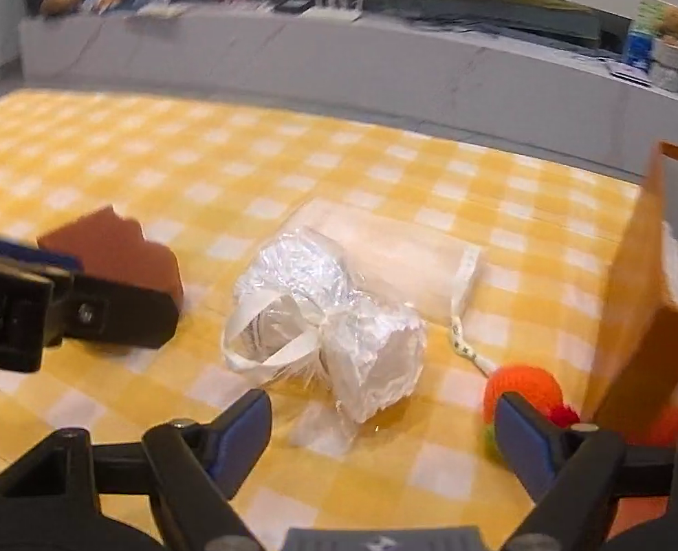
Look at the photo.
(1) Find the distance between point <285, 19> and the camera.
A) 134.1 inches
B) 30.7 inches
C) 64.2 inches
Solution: C
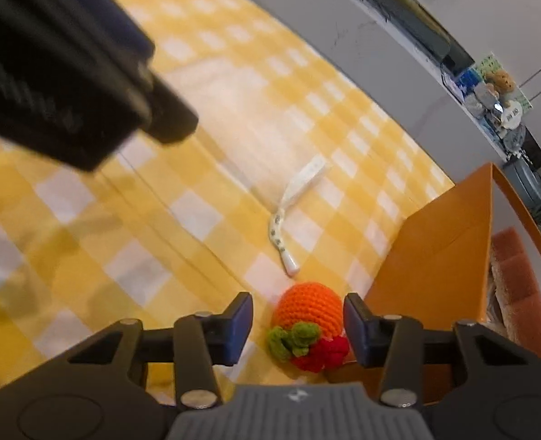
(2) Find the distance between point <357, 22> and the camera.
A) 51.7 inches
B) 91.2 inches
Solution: A
